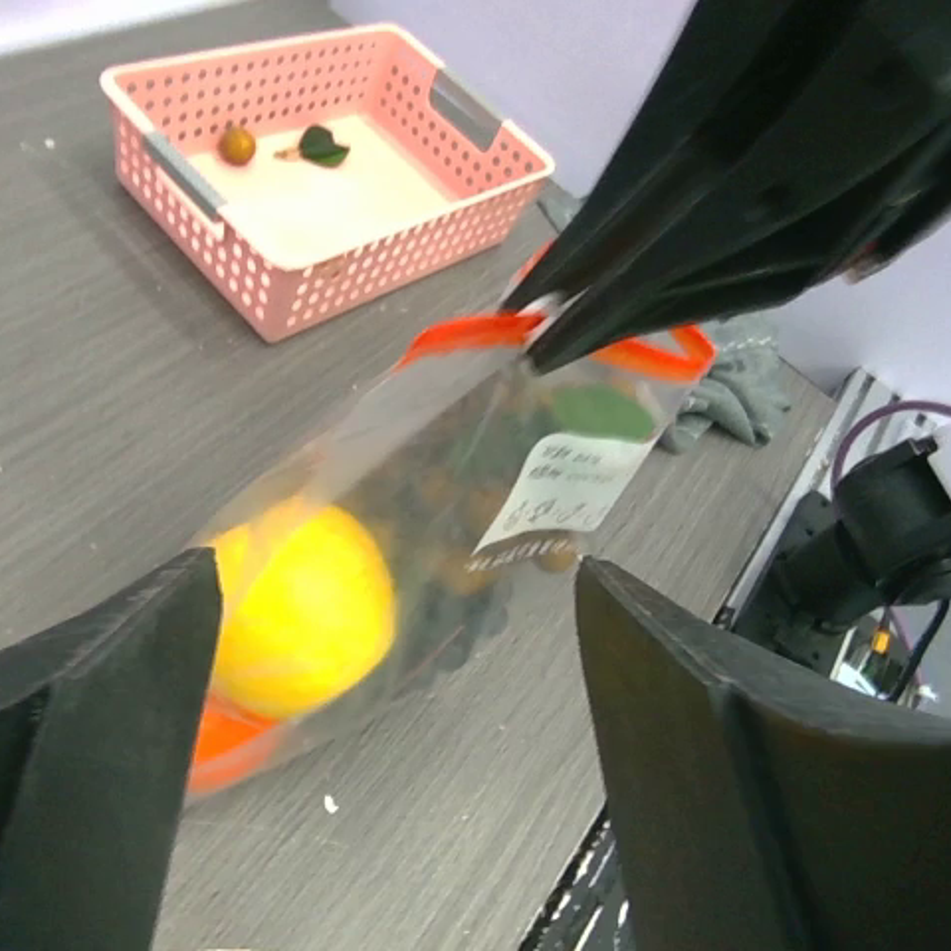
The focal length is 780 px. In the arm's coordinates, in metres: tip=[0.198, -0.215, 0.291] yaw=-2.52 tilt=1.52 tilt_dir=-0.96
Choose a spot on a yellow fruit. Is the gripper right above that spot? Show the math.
Yellow fruit: at (280, 589)
Where the gripper would land: (227, 852)
Offset right in the image ≈ -0.009 m (measured parallel to the ground, though from here the point appears right of the landing spot)
Offset up in the image ≈ 0.047 m
Image right, in the arm's axes = (cos(yaw), sin(yaw)) = (cos(-2.52), sin(-2.52)) = (-0.813, -0.582)
Image up, in the arm's axes = (-sin(yaw), cos(yaw)) = (0.582, -0.813)
Move = offset right × image right + offset up × image up = -0.009 × (-0.813, -0.582) + 0.047 × (0.582, -0.813) = (0.035, -0.033) m
New position = tip + move = (0.198, -0.215) + (0.035, -0.033) = (0.233, -0.248) m
Distance to move = √(0.035² + (-0.033)²) = 0.048 m
Lined up (within 0.02 m)? 0.048 ≥ 0.02, so no
